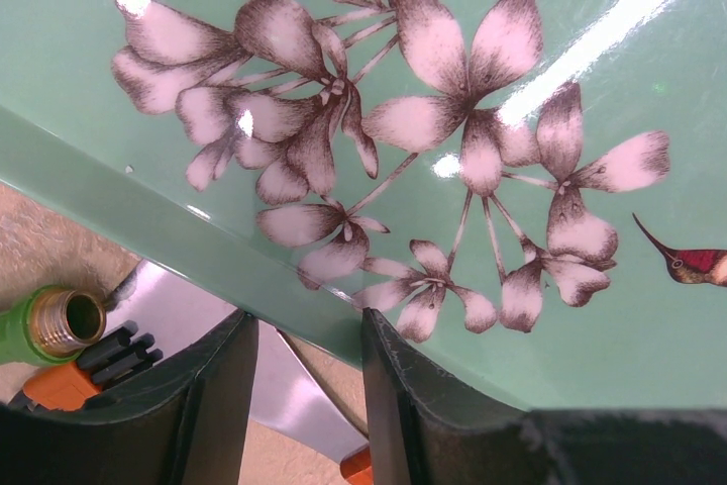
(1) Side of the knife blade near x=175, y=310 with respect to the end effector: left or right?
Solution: Left
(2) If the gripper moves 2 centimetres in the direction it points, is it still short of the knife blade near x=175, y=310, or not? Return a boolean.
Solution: False
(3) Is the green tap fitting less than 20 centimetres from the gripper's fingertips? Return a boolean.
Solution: True
